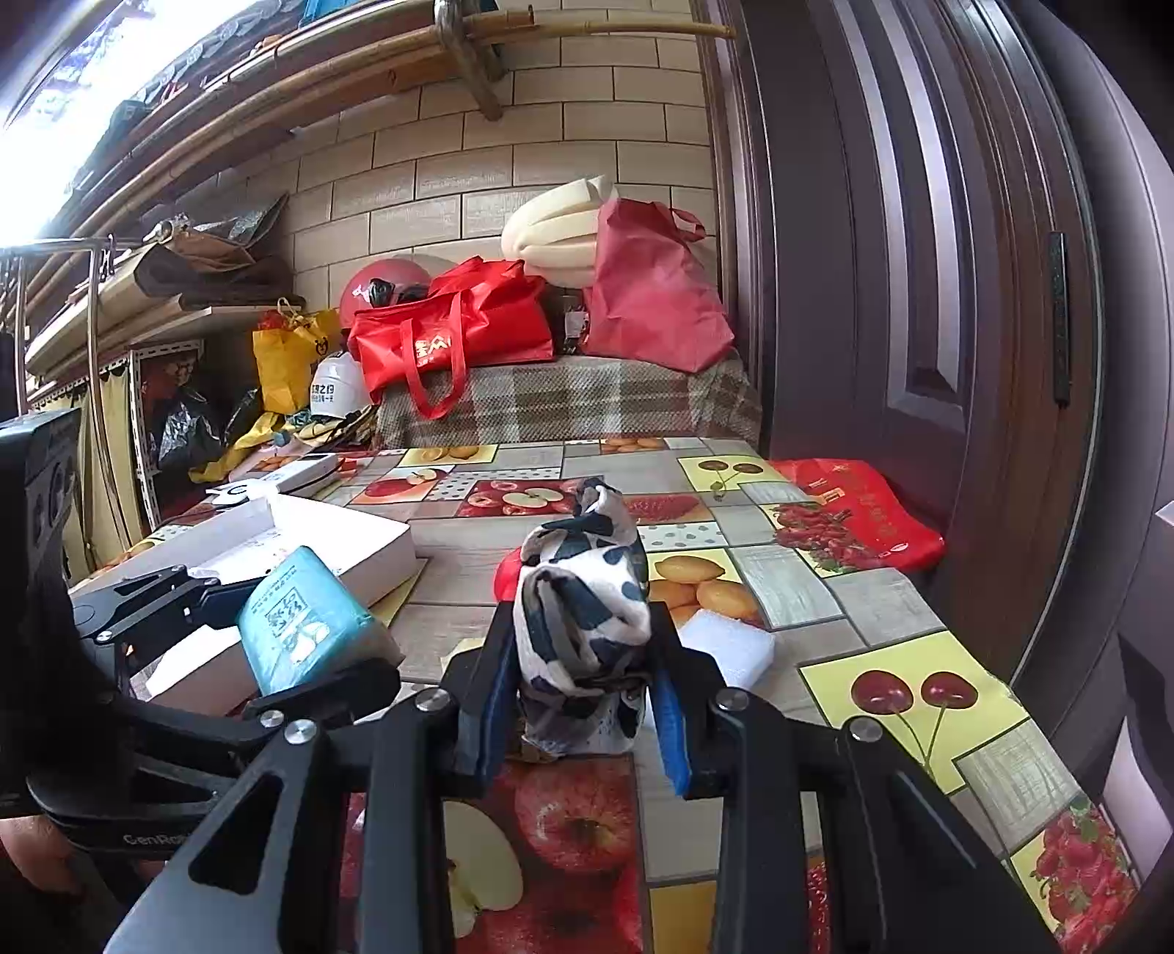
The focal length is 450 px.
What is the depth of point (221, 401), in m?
0.92
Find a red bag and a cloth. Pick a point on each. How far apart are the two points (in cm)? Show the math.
Red bag: pixel (654, 306), depth ≈ 72.3 cm
Cloth: pixel (580, 604), depth ≈ 9.3 cm
Difference across the image ≈ 37.1 cm
Depth difference = 72.3 − 9.3 = 63.0 cm
Straight-line distance = √(difference across the image² + depth difference²) = √(37.1² + 63.0²) = 73.1 cm
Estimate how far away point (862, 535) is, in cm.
57.7
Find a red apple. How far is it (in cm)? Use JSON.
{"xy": [577, 806], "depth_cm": 16.0}
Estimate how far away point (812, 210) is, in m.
0.63
